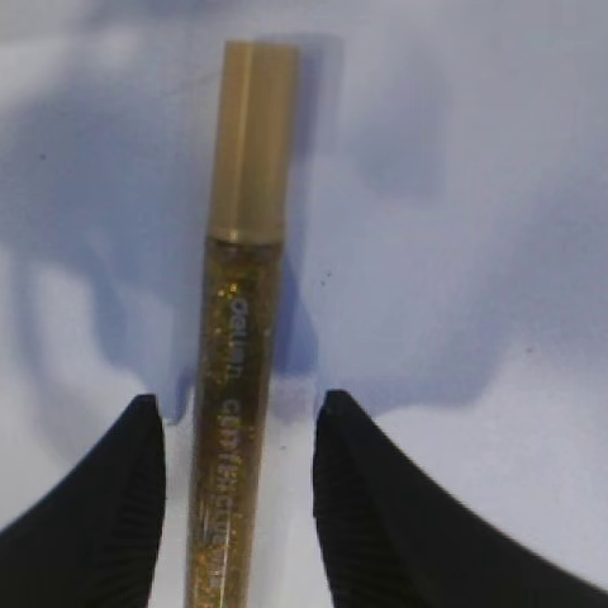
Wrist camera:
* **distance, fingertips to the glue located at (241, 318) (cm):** 2.0
